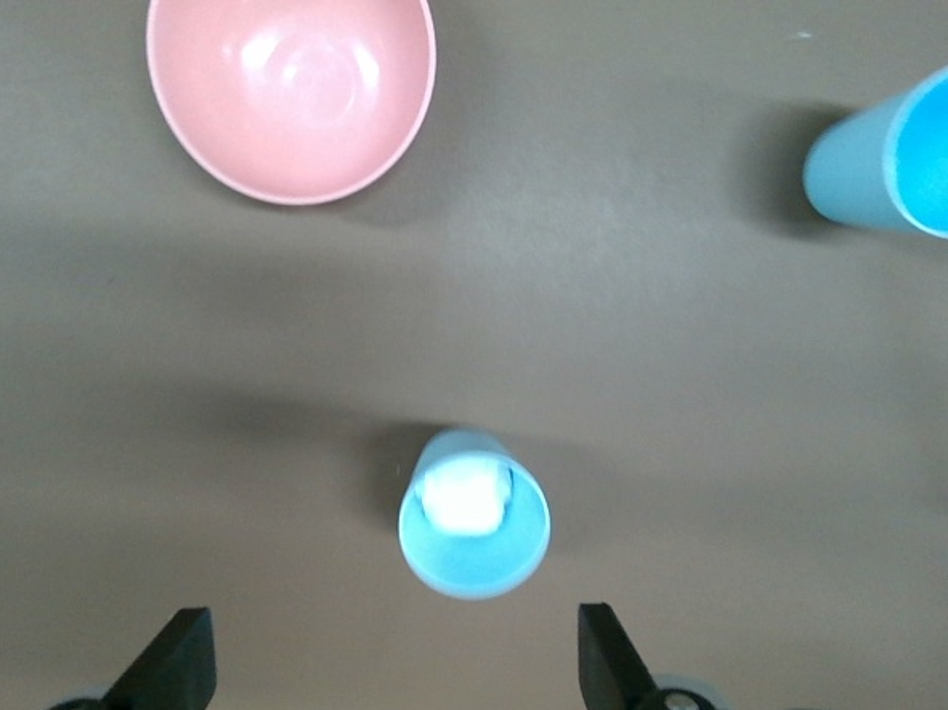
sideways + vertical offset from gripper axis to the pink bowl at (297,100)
6.2 cm to the left / 19.1 cm up
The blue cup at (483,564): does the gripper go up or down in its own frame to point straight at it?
down
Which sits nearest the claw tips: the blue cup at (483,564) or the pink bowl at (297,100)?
the blue cup
